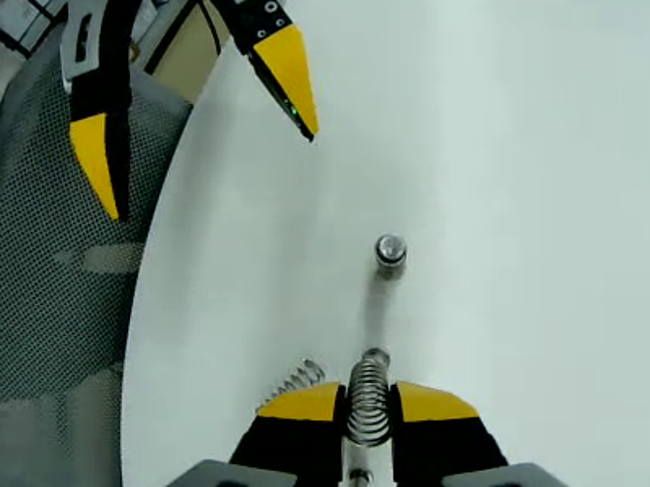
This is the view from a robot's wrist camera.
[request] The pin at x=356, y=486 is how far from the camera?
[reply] ~6.8 inches
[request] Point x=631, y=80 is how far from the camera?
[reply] ~8.0 inches
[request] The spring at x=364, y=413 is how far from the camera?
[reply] ~3.9 inches
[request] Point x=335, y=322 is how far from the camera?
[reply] ~8.4 inches
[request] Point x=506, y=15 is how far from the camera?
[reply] ~9.7 inches
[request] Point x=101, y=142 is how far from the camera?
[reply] ~4.7 inches
